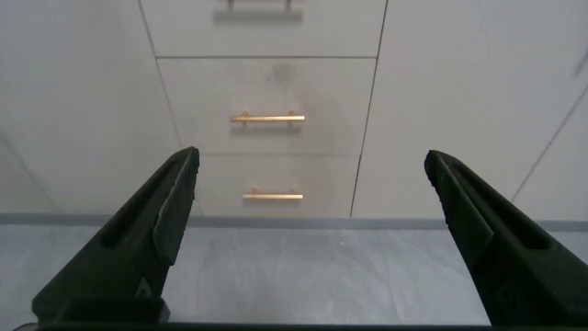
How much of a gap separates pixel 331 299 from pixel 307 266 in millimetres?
103

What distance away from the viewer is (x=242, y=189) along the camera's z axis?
0.796 meters

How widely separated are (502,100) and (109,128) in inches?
32.77

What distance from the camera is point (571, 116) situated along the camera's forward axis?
617 millimetres

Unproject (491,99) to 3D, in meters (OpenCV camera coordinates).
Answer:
(0.402, -0.131, 0.598)

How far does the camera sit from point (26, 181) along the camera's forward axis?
31.50 inches

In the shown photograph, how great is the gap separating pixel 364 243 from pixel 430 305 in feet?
0.722

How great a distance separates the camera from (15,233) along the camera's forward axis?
925 millimetres

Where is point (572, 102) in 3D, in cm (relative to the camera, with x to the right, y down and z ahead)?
(56.4, -12.5, 59.7)

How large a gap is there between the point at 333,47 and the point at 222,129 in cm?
28.7

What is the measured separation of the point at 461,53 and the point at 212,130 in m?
0.509

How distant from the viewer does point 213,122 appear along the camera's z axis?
640 mm

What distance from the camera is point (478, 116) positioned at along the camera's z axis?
62.5 centimetres

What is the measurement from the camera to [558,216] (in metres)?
0.852

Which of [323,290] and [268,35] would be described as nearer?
[268,35]

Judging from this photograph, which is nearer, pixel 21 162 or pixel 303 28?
pixel 303 28

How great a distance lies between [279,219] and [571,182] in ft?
2.513

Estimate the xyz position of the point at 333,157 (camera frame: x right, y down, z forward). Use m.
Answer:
(0.097, -0.017, 0.707)

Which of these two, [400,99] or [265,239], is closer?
[400,99]

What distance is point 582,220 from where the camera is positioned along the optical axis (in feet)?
2.828

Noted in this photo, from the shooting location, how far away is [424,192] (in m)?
0.792
